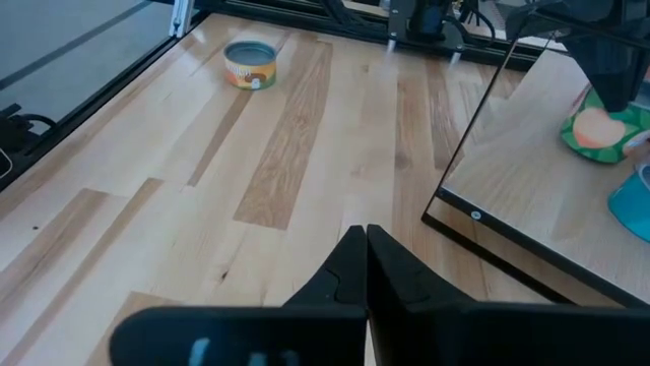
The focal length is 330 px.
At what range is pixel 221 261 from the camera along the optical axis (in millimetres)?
247

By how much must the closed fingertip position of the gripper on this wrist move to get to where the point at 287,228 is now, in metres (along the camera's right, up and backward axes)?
(-0.046, -0.018, -0.166)

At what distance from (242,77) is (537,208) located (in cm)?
34.4

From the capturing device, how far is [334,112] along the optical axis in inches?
15.86

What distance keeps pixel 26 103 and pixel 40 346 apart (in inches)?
10.75

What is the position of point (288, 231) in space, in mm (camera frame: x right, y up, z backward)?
(-35, -39, -274)

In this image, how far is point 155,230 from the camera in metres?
0.26

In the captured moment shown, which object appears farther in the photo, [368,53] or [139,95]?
[368,53]

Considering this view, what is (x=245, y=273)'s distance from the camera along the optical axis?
243mm

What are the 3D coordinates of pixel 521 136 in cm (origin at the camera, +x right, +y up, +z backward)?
(19.4, 4.9, -33.0)

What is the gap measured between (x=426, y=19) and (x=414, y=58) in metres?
0.06

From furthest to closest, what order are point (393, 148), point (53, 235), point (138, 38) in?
point (138, 38), point (393, 148), point (53, 235)

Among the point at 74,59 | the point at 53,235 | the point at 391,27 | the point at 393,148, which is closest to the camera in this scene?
the point at 53,235

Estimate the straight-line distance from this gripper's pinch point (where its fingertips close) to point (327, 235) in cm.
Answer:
16.8

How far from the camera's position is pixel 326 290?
0.06 meters

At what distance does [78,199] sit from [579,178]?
1.436ft

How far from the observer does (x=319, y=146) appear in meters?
0.35

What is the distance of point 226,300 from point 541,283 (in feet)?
0.82

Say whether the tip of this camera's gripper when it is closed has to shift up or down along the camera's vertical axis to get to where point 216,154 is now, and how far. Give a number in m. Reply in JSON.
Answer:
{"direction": "up", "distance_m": 0.049}

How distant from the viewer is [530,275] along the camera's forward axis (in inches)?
10.66

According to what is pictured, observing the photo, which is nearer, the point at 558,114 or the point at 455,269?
the point at 455,269

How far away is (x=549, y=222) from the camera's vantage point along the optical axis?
0.828ft

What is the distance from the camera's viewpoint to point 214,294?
0.752 ft

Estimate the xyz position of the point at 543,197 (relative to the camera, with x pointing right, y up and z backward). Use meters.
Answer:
(0.178, -0.011, -0.271)

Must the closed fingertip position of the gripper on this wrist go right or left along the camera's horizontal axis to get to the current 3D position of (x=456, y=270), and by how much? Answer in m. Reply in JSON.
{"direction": "right", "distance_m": 0.092}

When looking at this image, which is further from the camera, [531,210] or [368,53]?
[368,53]

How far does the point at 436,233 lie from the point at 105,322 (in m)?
0.26
